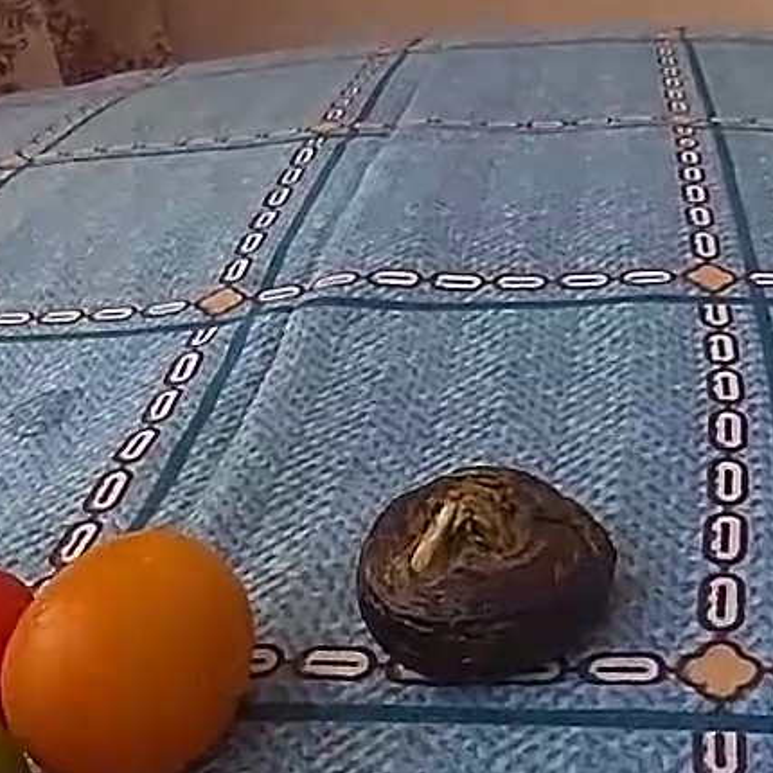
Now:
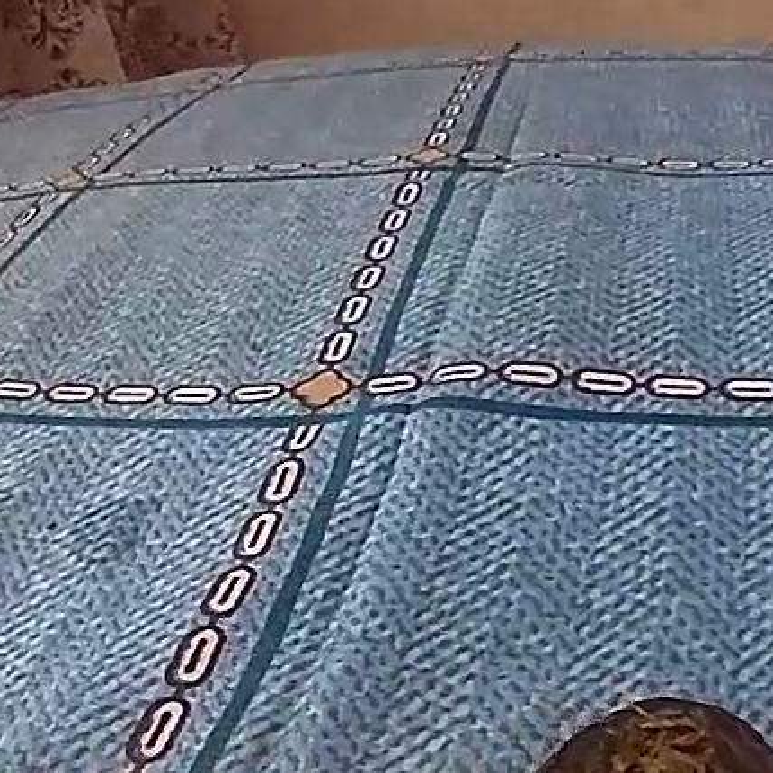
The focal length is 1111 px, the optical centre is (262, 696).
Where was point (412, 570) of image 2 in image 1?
[288, 420]
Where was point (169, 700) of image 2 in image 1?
[86, 522]
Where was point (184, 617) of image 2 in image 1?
[99, 466]
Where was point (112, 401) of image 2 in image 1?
[45, 322]
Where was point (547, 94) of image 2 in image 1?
[437, 75]
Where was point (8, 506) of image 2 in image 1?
out of view
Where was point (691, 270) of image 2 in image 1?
[541, 198]
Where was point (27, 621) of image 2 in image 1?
out of view
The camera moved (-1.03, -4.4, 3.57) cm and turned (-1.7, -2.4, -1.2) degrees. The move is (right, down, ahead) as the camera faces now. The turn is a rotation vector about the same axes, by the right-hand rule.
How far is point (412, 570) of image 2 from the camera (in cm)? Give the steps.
Same point in image 1: (288, 420)
Lens distortion: small
Corrected for the turn = (288, 420) rotated by (1.7, 2.4, 1.2) degrees = (341, 385)
Parallax in y = 385 - 570 = -185 px
Pixels from centre = 385 - 696 = -311 px
Depth = (focal length × move down - pixels from centre × move ahead) / parallax = (1111 × (-4.4) - (-311) × 3.57) / (-185) = (-4888.4 - (-1110.27)) / (-185) = -3778.13 / (-185) = 20.4 cm
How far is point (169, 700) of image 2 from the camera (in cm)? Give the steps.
Same point in image 1: (86, 522)
Lens distortion: small
Corrected for the turn = (86, 522) rotated by (1.7, 2.4, 1.2) degrees = (137, 486)
Parallax in y = 486 - 700 = -214 px
Pixels from centre = 486 - 696 = -210 px
Depth = (focal length × move down - pixels from centre × move ahead) / parallax = (1111 × (-4.4) - (-210) × 3.57) / (-214) = (-4888.4 - (-749.7)) / (-214) = -4138.7 / (-214) = 19.3 cm
